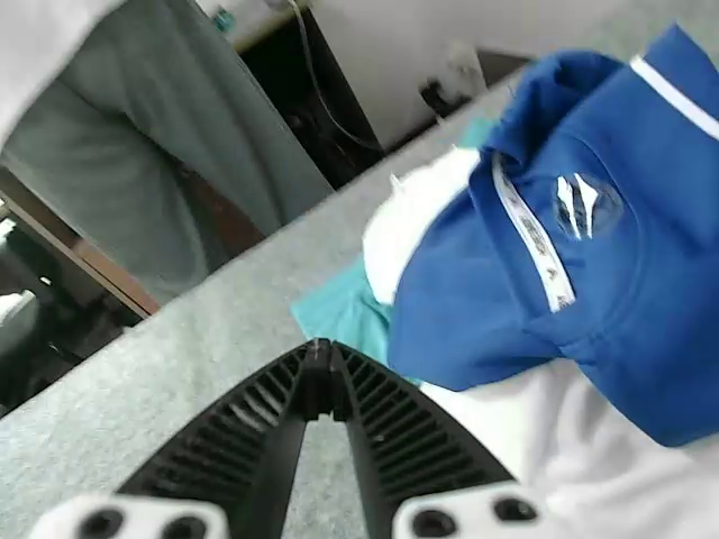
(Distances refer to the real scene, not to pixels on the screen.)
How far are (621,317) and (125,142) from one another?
0.71m

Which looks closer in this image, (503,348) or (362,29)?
(503,348)

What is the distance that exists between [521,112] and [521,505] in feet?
0.65

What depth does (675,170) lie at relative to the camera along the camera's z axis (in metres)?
0.19

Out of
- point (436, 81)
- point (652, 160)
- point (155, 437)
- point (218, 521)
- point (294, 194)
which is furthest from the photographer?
point (436, 81)

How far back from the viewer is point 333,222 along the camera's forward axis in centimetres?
47.3

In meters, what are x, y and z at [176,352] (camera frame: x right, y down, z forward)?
(-0.150, 0.077, 0.451)

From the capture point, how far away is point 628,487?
21.9cm

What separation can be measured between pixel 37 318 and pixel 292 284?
51.61 inches

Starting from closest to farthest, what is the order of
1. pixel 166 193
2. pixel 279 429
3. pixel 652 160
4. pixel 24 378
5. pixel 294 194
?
pixel 279 429 → pixel 652 160 → pixel 166 193 → pixel 294 194 → pixel 24 378

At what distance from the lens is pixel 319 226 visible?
0.48 metres

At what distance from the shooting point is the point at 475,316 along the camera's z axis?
0.23 m

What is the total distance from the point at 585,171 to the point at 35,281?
1547mm

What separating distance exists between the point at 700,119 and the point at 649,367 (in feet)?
0.31

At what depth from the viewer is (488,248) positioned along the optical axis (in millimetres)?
232

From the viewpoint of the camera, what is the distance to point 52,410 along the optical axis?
0.48 meters

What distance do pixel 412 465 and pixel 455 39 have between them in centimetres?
159.5

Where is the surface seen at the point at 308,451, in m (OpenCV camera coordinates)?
(-0.024, 0.114, 0.311)

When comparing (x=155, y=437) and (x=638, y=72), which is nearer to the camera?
(x=638, y=72)

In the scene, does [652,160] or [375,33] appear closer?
[652,160]

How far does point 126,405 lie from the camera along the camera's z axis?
0.43 metres

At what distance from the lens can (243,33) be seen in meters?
1.39

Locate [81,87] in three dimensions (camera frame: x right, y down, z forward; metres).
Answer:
(-0.348, -0.232, 0.672)
